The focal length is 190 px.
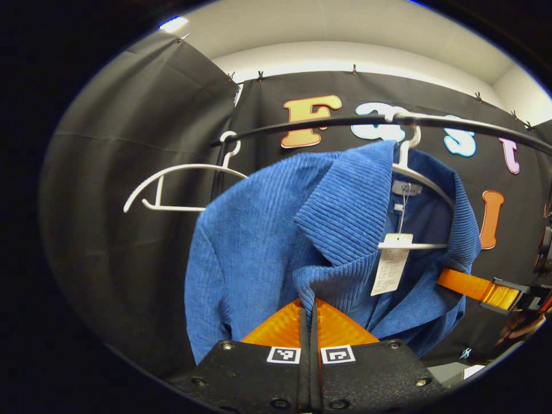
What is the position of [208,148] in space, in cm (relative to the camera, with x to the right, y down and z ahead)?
(-35.9, -33.8, 86.4)

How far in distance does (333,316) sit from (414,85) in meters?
1.20

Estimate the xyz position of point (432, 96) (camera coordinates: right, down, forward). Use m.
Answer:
(0.785, -0.701, 0.537)

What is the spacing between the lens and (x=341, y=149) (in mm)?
687

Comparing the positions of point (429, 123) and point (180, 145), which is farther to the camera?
point (180, 145)

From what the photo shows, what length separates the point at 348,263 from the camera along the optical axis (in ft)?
0.37

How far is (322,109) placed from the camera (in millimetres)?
742

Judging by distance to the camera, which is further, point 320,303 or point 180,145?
point 180,145

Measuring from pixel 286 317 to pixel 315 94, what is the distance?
3.380ft

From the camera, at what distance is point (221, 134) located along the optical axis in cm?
94.5

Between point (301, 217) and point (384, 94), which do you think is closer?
point (301, 217)

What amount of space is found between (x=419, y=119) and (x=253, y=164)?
78.0 cm

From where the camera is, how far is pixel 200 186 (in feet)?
2.76

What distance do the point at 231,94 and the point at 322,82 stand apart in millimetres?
575

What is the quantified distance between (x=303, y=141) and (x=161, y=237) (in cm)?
74.5

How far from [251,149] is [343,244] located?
856 millimetres

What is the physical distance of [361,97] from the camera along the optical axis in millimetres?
678

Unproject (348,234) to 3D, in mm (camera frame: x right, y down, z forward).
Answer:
(49, 22, 118)

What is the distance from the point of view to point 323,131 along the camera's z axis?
72.1 cm

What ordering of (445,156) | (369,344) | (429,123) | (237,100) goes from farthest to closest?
(237,100), (445,156), (429,123), (369,344)

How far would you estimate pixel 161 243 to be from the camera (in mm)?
629

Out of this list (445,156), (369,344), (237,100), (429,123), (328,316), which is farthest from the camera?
(237,100)

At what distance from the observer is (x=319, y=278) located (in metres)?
0.12
